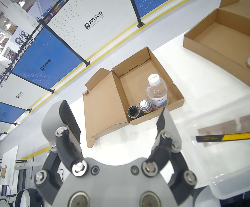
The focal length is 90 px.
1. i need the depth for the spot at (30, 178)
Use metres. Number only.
2.07
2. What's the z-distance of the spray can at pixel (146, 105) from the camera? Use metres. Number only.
0.32
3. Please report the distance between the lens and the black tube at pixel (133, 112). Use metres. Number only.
0.38
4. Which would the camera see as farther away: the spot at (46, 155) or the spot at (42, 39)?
spot at (46, 155)
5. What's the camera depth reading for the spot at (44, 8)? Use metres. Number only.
1.37
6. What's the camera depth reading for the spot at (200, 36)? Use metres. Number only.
0.40
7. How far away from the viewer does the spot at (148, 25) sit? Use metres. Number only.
1.78
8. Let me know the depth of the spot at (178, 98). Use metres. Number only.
0.35
